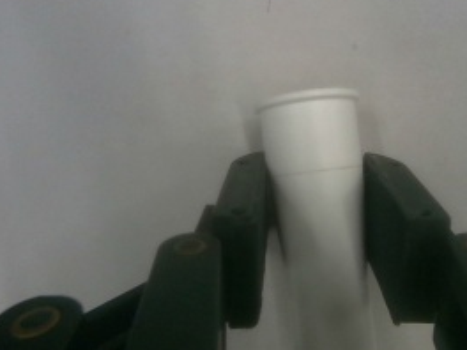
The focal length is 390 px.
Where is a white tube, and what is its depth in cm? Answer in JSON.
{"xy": [308, 117], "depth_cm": 8.2}
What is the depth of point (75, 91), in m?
0.113
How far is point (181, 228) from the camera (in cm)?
11.1
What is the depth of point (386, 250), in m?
0.078
